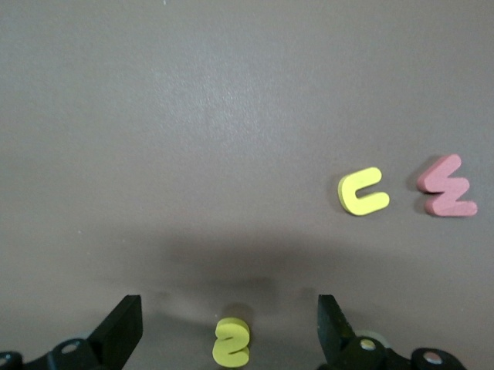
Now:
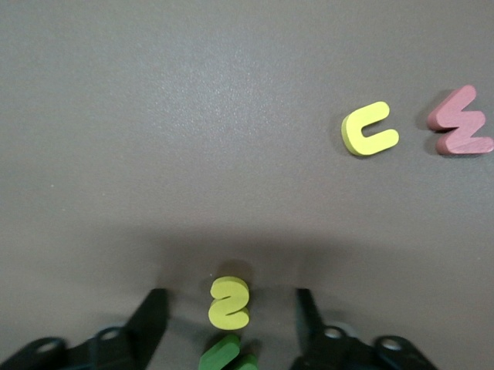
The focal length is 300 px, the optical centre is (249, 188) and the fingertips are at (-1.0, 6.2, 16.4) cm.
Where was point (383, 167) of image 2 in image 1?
[375, 224]
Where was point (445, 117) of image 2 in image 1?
[433, 182]
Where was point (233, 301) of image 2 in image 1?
[235, 341]
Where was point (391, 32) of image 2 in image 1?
[385, 103]
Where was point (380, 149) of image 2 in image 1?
[372, 210]
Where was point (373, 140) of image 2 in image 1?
[366, 202]
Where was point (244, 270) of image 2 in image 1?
[245, 312]
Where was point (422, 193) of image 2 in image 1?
[411, 249]
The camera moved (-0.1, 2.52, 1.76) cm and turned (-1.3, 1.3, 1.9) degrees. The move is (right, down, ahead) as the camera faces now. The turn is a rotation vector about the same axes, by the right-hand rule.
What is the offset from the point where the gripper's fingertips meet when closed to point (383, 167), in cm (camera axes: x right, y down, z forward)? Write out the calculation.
In image 1: (375, 224)
Lens distortion: small
With the camera's turn undone = (375, 224) rotated by (1.3, -1.3, -1.9) degrees = (368, 213)
Disparity in y = 213 − 167 = 46 px
Pixels from centre = 213 − 188 = 25 px
Depth = (focal length × move down − pixels from centre × move ahead) / disparity = (300 × 2.52 − 25 × 1.76) / 46 = (756 − 44) / 46 = 712 / 46 = 15.5 cm
Right of the camera = (x − centre x) × depth / focal length = (383 − 249) × 15.5 / 300 = 6.9 cm
Down from the camera = (y − centre y) × depth / focal length = (167 − 188) × 15.5 / 300 = -1.1 cm
From the fingertips = (right, down, depth) − fingertips = (6.9, -1.1, 15.5) − (-1.0, 6.2, 16.4) = (7.9, -7.3, -0.9) cm
Between the fingers? no
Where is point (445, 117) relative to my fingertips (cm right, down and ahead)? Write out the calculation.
In image 1: (433, 182)
Lens distortion: small
With the camera's turn undone = (433, 182) rotated by (1.3, -1.3, -1.9) degrees = (424, 169)
Disparity in y = 169 − 117 = 52 px
Pixels from centre = 169 − 188 = -19 px
Depth = (focal length × move down − pixels from centre × move ahead) / disparity = (300 × 2.52 − (-19) × 1.76) / 52 = (756 − (-33.44)) / 52 = 789.44 / 52 = 15.2 cm
Right of the camera ≈ 10.1 cm
Down from the camera ≈ -3.6 cm
From the fingertips = (right, down, depth) − fingertips = (10.1, -3.6, 15.2) − (-1.0, 6.2, 16.4) = (11.1, -9.8, -1.2) cm
Between the fingers? no
